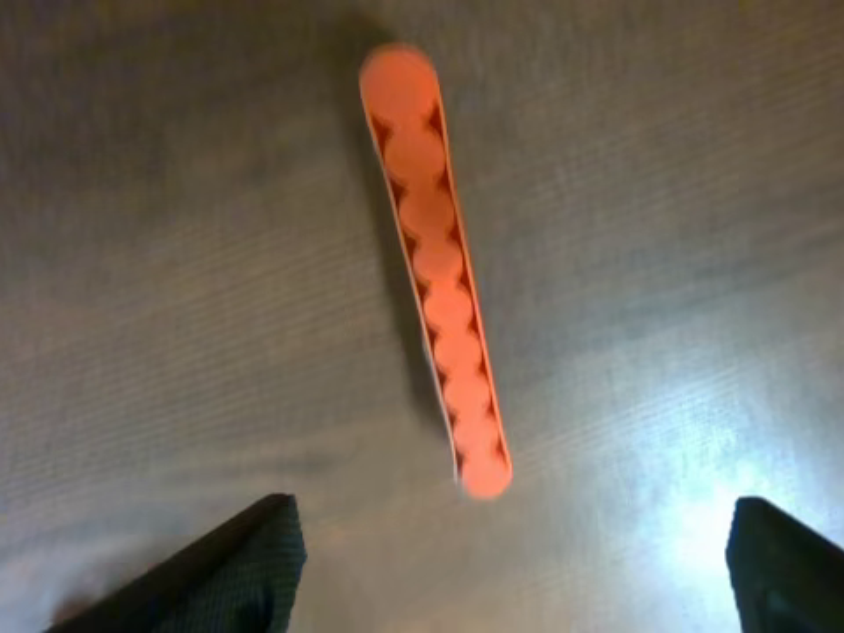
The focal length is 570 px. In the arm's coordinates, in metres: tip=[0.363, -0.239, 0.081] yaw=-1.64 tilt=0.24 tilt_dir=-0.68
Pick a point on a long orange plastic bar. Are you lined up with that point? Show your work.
Long orange plastic bar: pixel (401, 97)
Spot straight below the gripper: (476, 383)
Offset right in the picture ≈ -0.017 m
Offset up in the picture ≈ 0.075 m
Picture right, in the arm's axes = (cos(yaw), sin(yaw)) = (cos(-1.64), sin(-1.64)) = (-0.069, -0.998)
Picture up, in the arm's axes = (-sin(yaw), cos(yaw)) = (0.998, -0.069)
Move = offset right × picture right + offset up × picture up = -0.017 × (-0.069, -0.998) + 0.075 × (0.998, -0.069) = (0.076, 0.012) m
Target = tip + move = (0.363, -0.239) + (0.076, 0.012) = (0.439, -0.227) m
Length of the move = √(0.076² + 0.012²) = 0.077 m
Lined up (within 0.02 m)? 0.077 ≥ 0.02, so no
